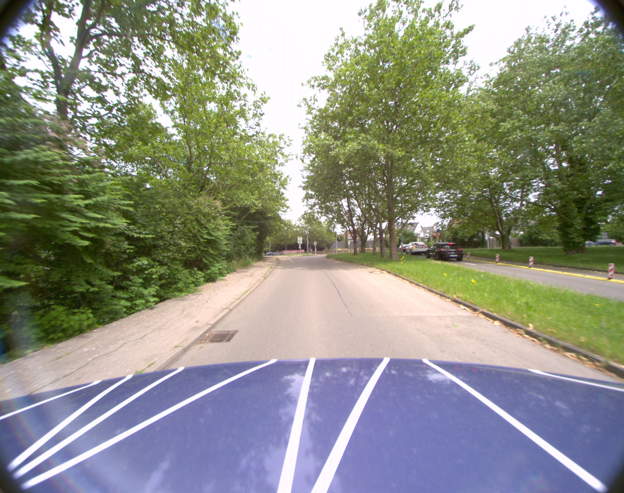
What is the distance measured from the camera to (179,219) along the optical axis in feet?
24.1

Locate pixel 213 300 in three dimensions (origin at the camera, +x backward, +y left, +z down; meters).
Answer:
(-6.54, 2.99, 1.54)

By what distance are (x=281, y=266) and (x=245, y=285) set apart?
1003 cm

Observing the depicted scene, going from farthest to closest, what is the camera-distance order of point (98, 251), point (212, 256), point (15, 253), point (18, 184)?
point (212, 256) > point (98, 251) > point (15, 253) > point (18, 184)

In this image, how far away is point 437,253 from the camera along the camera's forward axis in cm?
1945

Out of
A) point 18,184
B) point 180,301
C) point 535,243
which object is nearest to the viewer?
point 18,184

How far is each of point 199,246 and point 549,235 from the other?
7682cm

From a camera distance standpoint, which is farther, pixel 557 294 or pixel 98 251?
pixel 557 294

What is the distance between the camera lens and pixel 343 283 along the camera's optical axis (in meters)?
9.13

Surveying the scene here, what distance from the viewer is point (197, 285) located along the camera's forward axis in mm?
7734

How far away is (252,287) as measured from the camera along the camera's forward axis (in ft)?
28.3

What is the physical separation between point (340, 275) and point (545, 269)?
12.7 m

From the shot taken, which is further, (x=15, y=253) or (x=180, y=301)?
(x=180, y=301)

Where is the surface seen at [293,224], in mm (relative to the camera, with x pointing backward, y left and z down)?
(-71476, 6464, -7870)

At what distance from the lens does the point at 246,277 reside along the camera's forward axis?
1078 centimetres

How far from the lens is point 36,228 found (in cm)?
291

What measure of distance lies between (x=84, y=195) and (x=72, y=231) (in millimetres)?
695

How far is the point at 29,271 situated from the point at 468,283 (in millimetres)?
10767

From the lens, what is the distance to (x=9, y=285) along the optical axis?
2.84m

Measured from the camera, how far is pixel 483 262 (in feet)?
58.6

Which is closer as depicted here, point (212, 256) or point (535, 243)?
point (212, 256)

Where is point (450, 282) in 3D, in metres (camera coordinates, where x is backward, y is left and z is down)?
(-7.82, -4.88, 1.19)

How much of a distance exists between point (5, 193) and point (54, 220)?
594 millimetres
